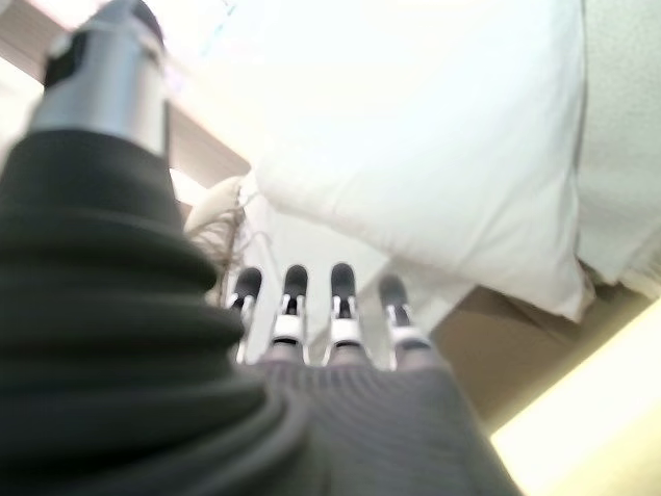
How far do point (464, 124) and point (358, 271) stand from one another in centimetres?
28.4

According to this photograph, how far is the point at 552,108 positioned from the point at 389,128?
9.03 inches

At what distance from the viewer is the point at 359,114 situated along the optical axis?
65.2 cm

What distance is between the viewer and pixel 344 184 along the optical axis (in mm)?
575

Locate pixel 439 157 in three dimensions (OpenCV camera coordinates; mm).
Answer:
(156, -131, 465)

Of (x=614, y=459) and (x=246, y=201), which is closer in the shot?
(x=614, y=459)

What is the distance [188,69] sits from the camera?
7.752 feet

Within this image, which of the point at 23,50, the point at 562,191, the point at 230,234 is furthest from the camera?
the point at 23,50

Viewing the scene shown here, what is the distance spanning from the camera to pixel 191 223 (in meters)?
1.49

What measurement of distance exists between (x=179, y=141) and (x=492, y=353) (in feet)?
9.04

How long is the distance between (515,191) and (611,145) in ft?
0.46

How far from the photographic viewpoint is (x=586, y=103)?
16.84 inches

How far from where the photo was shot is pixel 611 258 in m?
0.41

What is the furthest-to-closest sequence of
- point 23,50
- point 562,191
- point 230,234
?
point 23,50, point 230,234, point 562,191

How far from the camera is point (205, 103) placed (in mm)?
2533

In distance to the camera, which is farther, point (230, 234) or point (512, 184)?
point (230, 234)

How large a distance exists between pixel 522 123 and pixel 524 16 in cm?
17.9

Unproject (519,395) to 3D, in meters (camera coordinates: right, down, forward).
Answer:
(0.281, 0.221, 0.487)

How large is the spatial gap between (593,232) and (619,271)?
0.183 feet

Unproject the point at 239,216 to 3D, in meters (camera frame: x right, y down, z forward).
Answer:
(-0.404, -0.138, 1.352)

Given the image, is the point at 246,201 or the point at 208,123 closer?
the point at 246,201

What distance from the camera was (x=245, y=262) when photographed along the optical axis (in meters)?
0.99

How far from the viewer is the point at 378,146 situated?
55.3 centimetres
